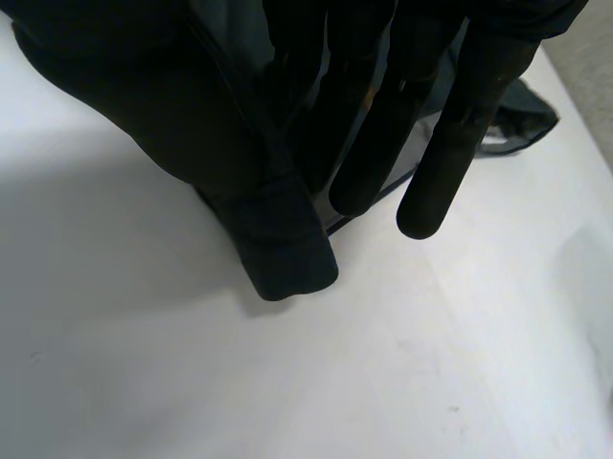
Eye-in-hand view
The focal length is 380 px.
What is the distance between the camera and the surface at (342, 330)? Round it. approx. 7 inches
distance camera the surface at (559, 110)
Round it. approx. 21 inches
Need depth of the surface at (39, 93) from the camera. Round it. approx. 5 inches
